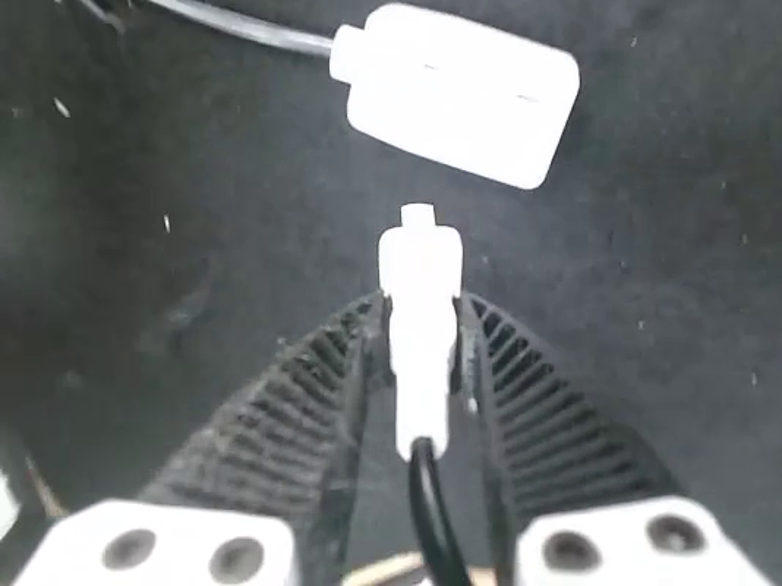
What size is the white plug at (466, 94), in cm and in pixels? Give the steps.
Real size ≈ 5.7 cm
Endpoints: (332, 50), (562, 127)
Size in pixels = √((562 − 332)² + (127 − 50)²) = 243 px
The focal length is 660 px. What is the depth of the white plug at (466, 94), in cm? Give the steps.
Depth = focal length × real size / size in pixels = 660 × 5.7 / 243 = 15.5 cm
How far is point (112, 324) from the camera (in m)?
0.199
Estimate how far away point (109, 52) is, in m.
0.167
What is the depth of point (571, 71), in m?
0.151
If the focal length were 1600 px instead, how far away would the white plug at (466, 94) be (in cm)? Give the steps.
Depth = focal length × real size / size in pixels = 1600 × 5.7 / 243 = 37.5 cm
